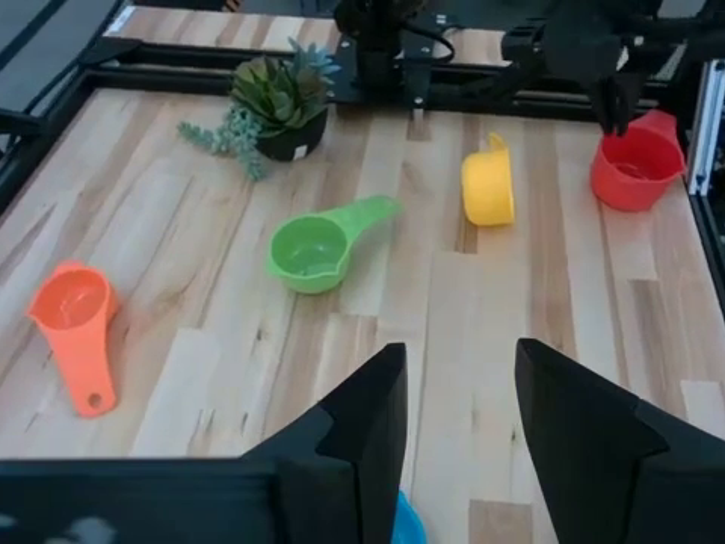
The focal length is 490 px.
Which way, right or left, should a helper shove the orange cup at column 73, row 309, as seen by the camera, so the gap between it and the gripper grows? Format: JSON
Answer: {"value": "left"}
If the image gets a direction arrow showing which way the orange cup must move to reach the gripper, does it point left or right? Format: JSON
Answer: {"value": "right"}
